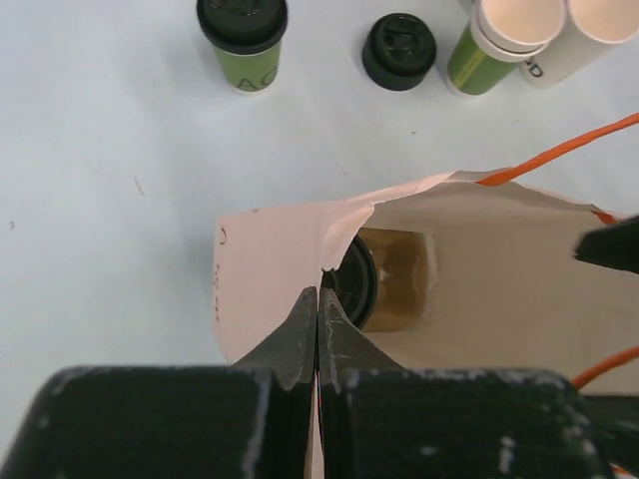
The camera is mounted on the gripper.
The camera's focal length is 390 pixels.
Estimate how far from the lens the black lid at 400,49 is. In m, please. About 0.463 m
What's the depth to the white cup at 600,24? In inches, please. About 17.3 in
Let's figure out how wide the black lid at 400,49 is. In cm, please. About 8.4 cm
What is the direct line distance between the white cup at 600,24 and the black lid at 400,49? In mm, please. About 228 mm
